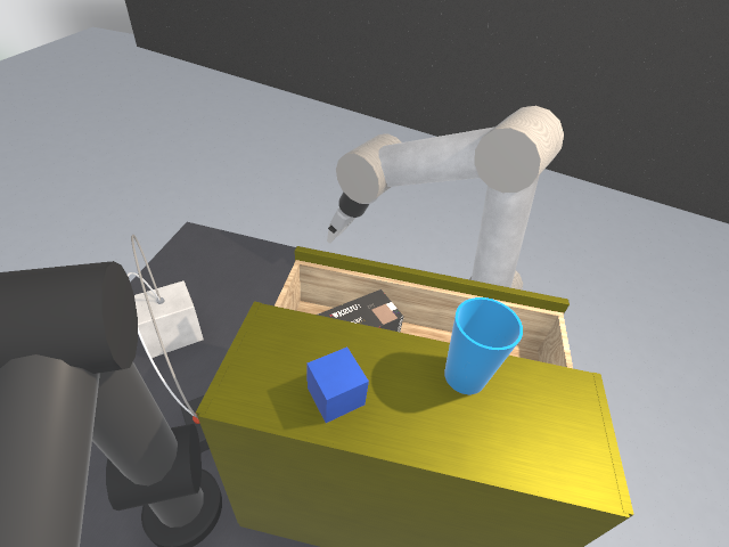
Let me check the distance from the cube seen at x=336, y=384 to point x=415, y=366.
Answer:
Estimated: 12.4 cm.
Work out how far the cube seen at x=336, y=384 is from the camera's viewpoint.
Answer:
45.1 cm, roughly.
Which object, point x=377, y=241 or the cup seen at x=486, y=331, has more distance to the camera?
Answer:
Point x=377, y=241, it's more distant.
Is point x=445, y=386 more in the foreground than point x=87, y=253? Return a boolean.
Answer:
true
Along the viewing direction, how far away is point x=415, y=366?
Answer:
The depth is 53.4 cm.
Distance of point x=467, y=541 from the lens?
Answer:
Maybe 56.4 cm.
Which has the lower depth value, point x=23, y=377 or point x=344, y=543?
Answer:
Pretty sure it's point x=23, y=377.
